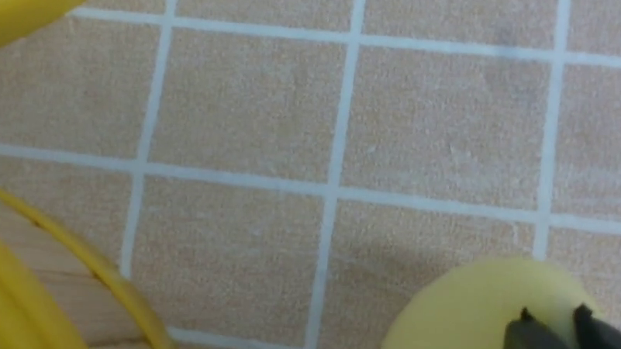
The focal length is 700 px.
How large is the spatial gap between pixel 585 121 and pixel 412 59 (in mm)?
43

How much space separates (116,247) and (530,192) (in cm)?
10.2

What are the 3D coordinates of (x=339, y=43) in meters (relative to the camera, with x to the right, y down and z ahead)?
(0.007, -0.033, 0.180)

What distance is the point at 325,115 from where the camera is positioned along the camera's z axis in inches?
6.94

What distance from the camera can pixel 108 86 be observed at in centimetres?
18.4

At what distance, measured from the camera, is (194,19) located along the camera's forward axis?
184 millimetres

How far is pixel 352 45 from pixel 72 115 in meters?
0.075

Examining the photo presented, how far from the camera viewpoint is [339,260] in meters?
0.169

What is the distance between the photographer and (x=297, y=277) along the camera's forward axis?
16.9 cm

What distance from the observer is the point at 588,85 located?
17.2 cm

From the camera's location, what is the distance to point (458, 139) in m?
0.172

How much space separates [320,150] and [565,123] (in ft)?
0.191

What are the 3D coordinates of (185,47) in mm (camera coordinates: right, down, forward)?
(-32, -33, 183)

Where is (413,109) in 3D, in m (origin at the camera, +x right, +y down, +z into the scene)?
(0.025, -0.016, 0.175)

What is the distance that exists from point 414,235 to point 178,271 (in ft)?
0.192

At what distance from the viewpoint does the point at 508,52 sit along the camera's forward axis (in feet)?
0.574

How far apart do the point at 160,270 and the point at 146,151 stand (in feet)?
0.101

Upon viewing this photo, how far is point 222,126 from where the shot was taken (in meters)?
0.177
